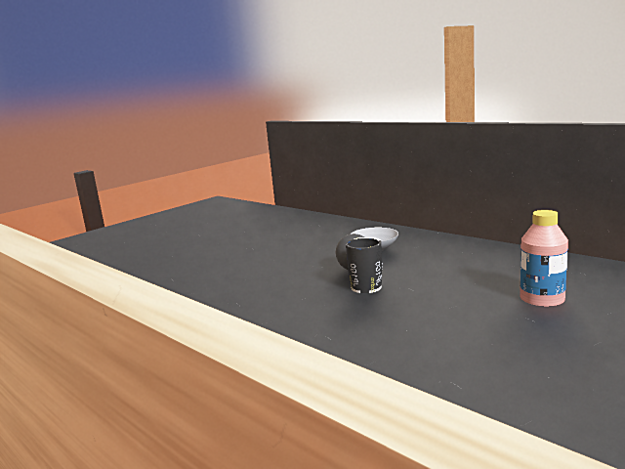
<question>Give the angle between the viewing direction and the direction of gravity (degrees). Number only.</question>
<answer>73</answer>
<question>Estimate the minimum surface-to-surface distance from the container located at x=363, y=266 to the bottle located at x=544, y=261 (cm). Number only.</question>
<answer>19.4</answer>
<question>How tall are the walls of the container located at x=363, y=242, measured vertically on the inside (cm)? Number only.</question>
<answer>6.7</answer>
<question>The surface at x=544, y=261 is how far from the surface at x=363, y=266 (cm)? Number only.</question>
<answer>24.4</answer>
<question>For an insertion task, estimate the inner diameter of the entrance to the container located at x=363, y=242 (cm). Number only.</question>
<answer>4.7</answer>
